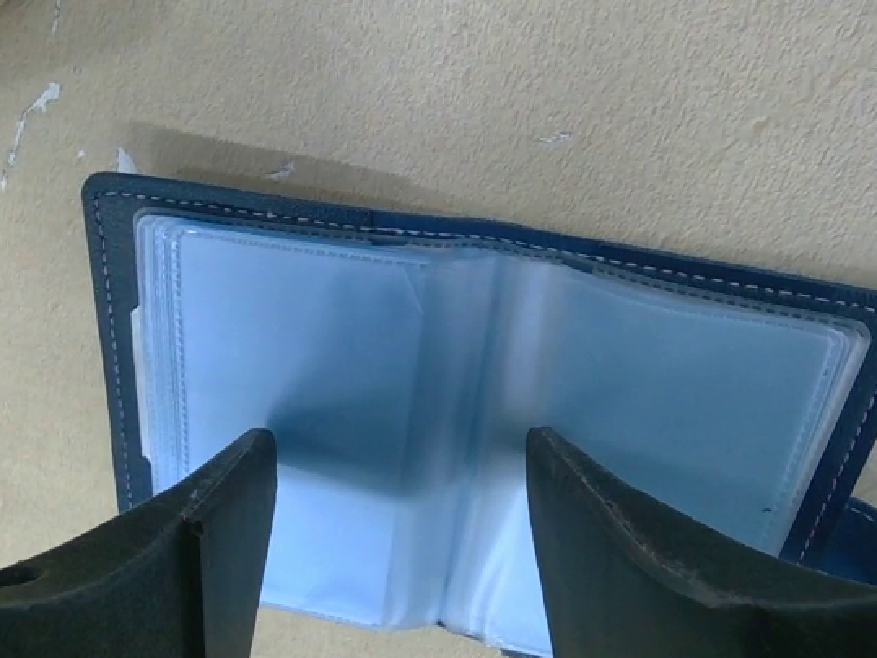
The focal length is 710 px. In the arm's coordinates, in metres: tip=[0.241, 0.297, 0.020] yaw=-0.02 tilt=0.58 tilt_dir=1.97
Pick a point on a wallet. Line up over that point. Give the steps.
Wallet: pixel (391, 334)
Going straight down, the gripper lands at: (399, 442)
Offset right in the picture ~ 0.000 m
Offset up in the picture ~ 0.024 m
Picture right, in the arm's axes = (cos(yaw), sin(yaw)) = (cos(-0.02), sin(-0.02)) = (1.000, -0.020)
Picture up, in the arm's axes = (-sin(yaw), cos(yaw)) = (0.020, 1.000)
Move = offset right * picture right + offset up * picture up = 0.000 * (1.000, -0.020) + 0.024 * (0.020, 1.000) = (0.000, 0.024) m
Goal = tip + move = (0.241, 0.297) + (0.000, 0.024) = (0.241, 0.321) m
Distance to move = sqrt(0.000**2 + 0.024**2) = 0.024 m
Lined up before the move (within 0.02 m)? 0.024 >= 0.02, so no
